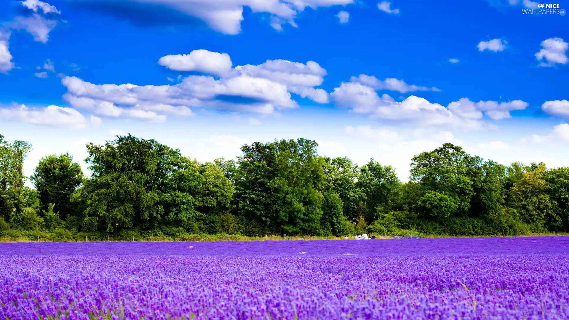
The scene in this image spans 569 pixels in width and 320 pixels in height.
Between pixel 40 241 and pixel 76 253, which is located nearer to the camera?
pixel 76 253

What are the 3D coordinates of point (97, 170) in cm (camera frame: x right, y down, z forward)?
(-1542, 85, 3416)

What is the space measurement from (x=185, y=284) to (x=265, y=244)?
22.4 meters

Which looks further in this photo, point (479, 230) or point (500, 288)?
point (479, 230)

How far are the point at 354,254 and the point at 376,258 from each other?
6.39 meters

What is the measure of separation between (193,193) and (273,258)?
91.0ft

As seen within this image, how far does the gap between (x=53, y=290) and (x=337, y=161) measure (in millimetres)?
48179

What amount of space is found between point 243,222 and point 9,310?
34066 millimetres

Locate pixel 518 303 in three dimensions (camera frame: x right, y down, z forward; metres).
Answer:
(1.88, 1.15, 3.31)

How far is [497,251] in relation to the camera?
1858 centimetres

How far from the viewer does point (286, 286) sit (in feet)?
12.8

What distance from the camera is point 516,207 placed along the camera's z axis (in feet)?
160

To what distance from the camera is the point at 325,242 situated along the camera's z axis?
2972 cm

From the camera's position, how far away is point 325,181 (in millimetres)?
45062

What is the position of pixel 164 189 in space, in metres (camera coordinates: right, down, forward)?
(-10.22, 2.51, 35.12)

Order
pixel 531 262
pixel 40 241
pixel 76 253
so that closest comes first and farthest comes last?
pixel 531 262
pixel 76 253
pixel 40 241

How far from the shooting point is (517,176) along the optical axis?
55.6 metres

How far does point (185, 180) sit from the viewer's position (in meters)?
35.1

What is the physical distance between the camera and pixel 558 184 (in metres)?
47.9

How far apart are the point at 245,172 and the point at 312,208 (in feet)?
24.3

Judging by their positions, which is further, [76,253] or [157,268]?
[76,253]

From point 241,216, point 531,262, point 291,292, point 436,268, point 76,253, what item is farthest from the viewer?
point 241,216

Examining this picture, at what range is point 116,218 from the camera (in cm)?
3216
